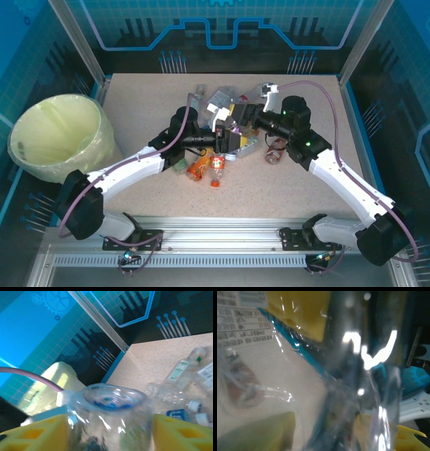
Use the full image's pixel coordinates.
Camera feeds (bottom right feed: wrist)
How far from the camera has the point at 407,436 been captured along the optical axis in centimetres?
5.9

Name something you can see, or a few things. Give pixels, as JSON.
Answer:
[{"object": "printed label", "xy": [240, 327]}]

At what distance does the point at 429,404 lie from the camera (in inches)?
18.77

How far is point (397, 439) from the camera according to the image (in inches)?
2.22

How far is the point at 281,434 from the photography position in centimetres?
6.7

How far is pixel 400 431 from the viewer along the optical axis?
6.6cm

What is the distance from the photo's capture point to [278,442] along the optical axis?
68mm
